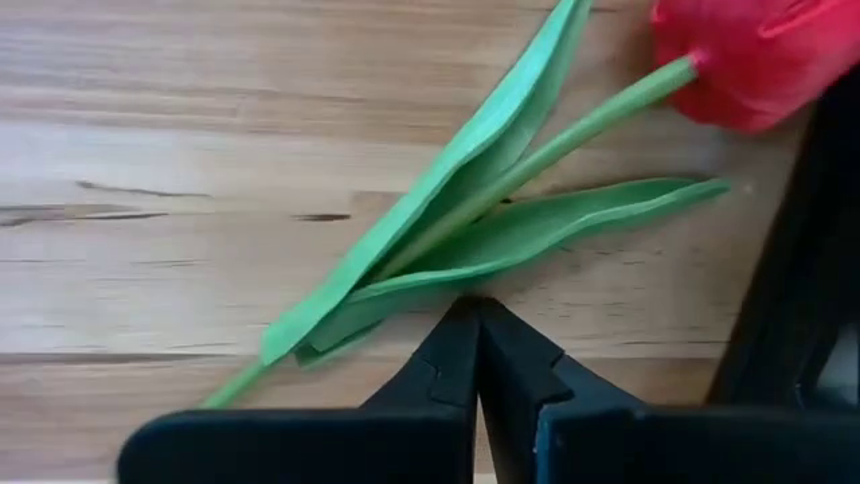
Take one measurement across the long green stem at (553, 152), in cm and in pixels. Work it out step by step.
True size ≈ 6.3 cm
Edge pixels: (403, 250), (693, 62)
Size in pixels = √((693 − 403)² + (250 − 62)²) = 346 px
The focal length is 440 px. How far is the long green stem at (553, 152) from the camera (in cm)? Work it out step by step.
Depth = focal length × true size ÷ size in pixels = 440 × 6.3 ÷ 346 = 8.0 cm
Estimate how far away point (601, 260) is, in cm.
10.3
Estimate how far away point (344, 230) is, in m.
0.10
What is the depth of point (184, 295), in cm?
9.9
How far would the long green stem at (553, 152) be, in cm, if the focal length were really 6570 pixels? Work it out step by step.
Depth = focal length × true size ÷ size in pixels = 6570 × 6.3 ÷ 346 = 119.6 cm
